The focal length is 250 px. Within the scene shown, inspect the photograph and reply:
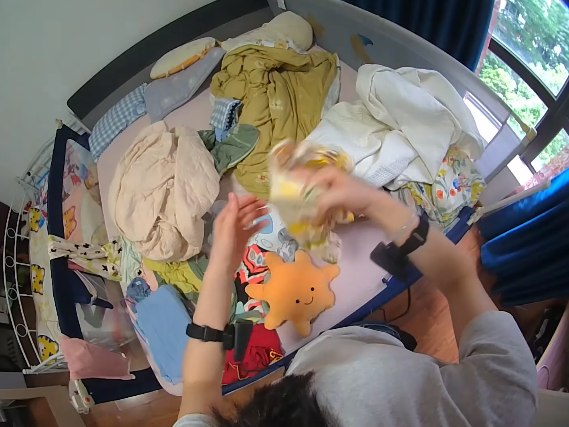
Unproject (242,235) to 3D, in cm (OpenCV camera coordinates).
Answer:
(-7.8, 4.0, 45.0)

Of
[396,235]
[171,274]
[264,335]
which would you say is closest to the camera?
[396,235]

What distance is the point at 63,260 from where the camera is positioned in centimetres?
72.5

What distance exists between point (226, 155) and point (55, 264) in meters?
0.916

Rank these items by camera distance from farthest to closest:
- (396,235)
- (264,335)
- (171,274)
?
(171,274), (264,335), (396,235)

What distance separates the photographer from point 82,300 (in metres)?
0.710

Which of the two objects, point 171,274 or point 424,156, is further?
point 171,274

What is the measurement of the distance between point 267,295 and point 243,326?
19.40 inches

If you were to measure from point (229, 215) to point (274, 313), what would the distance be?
0.582m

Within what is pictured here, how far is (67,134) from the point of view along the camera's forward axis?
3.655 ft

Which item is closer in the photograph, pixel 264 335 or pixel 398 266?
pixel 398 266

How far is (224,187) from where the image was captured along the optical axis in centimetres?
115.1

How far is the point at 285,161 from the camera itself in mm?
375

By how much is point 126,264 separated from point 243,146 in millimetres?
791

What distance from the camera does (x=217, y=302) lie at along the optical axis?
36.4 centimetres

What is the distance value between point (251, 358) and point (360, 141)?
907 mm

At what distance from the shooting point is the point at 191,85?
4.344 ft

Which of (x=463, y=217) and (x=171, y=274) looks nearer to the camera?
(x=463, y=217)

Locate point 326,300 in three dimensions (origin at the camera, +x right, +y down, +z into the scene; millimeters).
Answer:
(155, 310, 838)

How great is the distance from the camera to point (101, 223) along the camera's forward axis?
1.173 m

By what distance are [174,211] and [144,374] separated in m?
0.742

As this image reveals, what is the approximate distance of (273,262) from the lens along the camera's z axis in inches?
34.29

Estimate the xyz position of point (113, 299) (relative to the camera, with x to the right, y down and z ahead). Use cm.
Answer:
(-80.7, 41.0, 91.5)
